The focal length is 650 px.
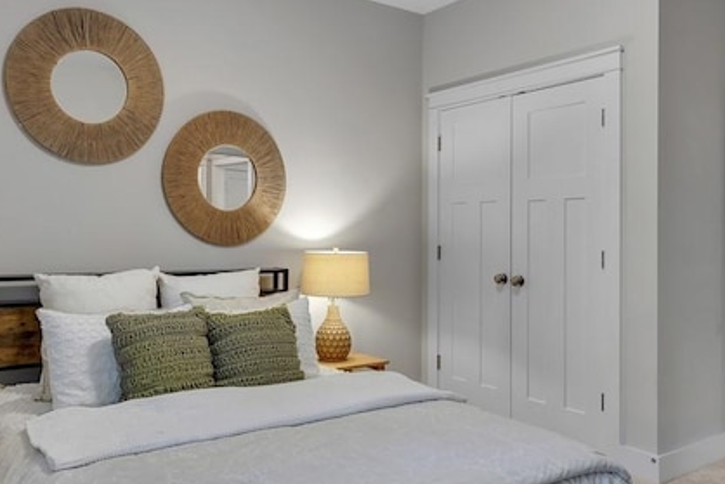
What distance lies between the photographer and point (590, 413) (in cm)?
357

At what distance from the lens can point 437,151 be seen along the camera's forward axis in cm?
447

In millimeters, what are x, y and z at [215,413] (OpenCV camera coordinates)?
(-473, 552, 2084)

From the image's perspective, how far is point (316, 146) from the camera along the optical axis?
4046mm

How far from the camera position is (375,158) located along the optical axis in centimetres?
433

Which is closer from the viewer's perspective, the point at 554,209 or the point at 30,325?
the point at 30,325

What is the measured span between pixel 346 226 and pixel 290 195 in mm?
450

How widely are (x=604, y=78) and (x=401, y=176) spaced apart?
4.79 feet

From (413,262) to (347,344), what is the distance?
41.2 inches

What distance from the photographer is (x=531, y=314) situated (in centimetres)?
389

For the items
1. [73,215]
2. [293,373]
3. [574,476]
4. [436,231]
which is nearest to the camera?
[574,476]

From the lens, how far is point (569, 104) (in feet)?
12.1

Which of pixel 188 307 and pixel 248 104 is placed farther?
pixel 248 104

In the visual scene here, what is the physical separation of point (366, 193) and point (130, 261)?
1621 millimetres

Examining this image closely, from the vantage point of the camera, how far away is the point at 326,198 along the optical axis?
4.09m

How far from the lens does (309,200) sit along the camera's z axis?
4.01 m

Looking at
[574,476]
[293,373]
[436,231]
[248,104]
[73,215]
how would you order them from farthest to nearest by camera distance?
1. [436,231]
2. [248,104]
3. [73,215]
4. [293,373]
5. [574,476]

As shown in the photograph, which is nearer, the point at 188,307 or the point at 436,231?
the point at 188,307

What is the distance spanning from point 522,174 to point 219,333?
7.19 ft

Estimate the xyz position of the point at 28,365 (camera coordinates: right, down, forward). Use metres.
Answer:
(-1.52, 0.56, 2.88)

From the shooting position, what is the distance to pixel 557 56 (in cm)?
372

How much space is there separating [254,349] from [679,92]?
8.16 ft

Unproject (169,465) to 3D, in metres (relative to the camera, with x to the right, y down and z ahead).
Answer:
(-0.52, 0.60, 1.73)
